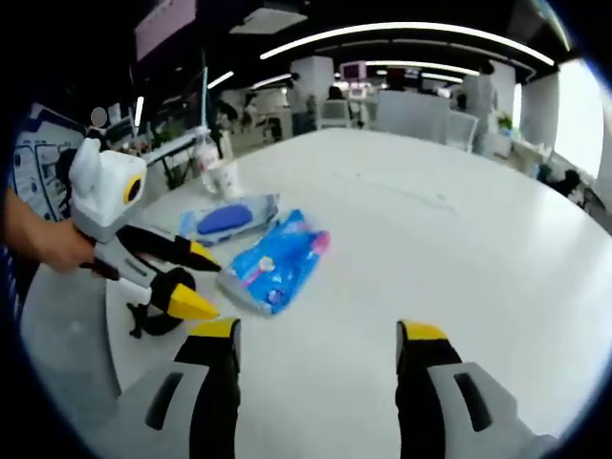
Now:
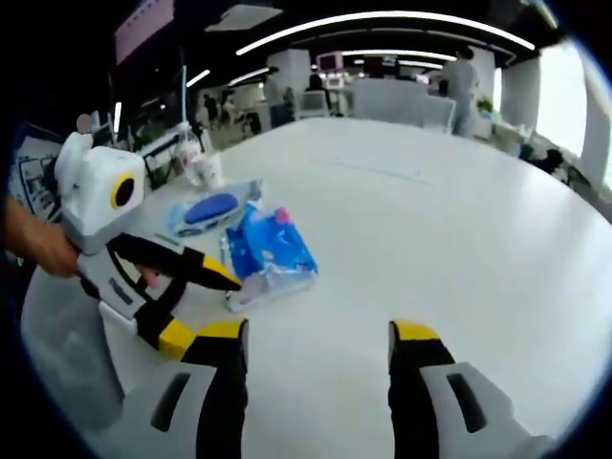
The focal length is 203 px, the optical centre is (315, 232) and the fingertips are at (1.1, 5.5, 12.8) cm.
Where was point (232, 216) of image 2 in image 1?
[247, 231]
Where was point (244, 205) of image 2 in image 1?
[259, 220]
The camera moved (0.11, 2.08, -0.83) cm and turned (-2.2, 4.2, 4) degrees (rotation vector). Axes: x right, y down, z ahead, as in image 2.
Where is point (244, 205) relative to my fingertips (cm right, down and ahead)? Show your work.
Match in image 1: (259, 220)
Lens distortion: too large to triangulate
Estimated depth ≈ 32.4 cm
Right of the camera ≈ -11.9 cm
Down from the camera ≈ -4.6 cm
From the fingertips = (right, down, depth) - fingertips = (-11.9, -4.6, 32.4) - (1.1, 5.5, 12.8) = (-13.0, -10.1, 19.6) cm
Would closing now pinch that exact spot? no
